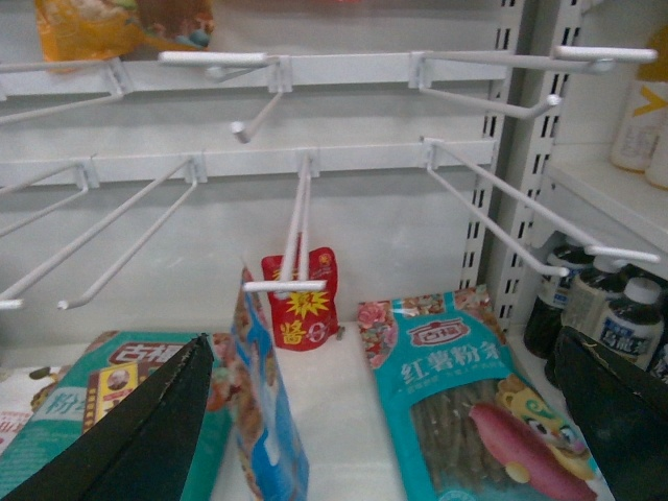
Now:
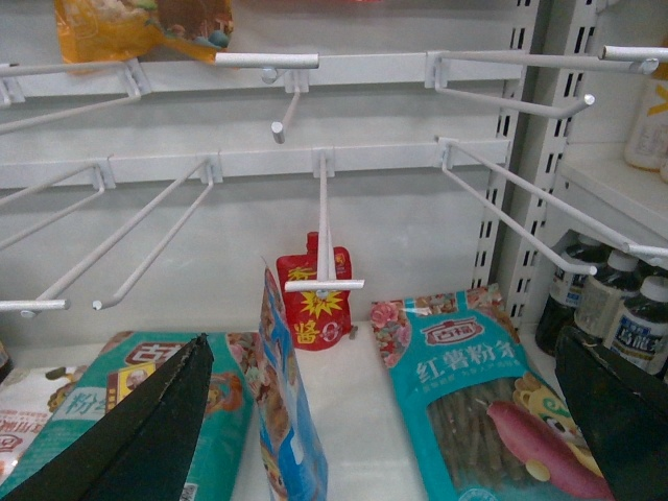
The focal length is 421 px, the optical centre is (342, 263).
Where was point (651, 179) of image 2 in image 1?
[636, 180]
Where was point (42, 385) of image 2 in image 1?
[25, 385]
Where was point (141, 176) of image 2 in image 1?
[125, 176]
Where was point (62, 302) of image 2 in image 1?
[18, 301]
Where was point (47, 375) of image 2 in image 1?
[31, 374]
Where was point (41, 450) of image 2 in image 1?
[18, 450]
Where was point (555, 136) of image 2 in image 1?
[542, 137]
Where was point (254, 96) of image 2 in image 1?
[238, 96]
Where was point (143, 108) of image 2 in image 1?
[127, 107]
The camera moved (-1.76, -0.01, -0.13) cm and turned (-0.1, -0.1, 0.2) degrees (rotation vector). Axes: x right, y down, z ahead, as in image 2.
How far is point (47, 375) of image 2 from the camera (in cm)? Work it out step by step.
In image 1: (31, 374)
Lens distortion: small
Without the rotation = (31, 374) rotated by (0.1, 0.1, -0.2) degrees = (33, 374)
Disparity in x = 33 - 47 = -14 px
Pixels from centre = 33 - 342 = -309 px
Depth = (focal length · move right - pixels from centre · move ahead) / disparity = (421 · (-1.76) - (-309) · (-0.13)) / (-14) = (-740.96 - 40.17) / (-14) = -781.13 / (-14) = 55.8 cm
